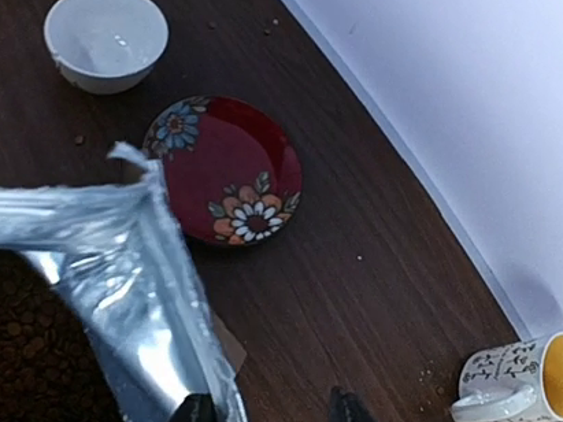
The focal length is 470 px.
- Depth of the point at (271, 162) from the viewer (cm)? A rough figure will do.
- Around 46 centimetres
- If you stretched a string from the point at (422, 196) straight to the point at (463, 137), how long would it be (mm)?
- Around 86 millimetres
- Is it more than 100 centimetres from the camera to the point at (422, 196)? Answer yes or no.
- No
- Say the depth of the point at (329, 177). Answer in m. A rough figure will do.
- Around 0.50 metres
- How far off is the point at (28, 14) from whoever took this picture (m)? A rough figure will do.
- Around 0.42 metres
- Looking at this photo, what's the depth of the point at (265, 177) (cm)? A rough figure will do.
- Around 46 centimetres
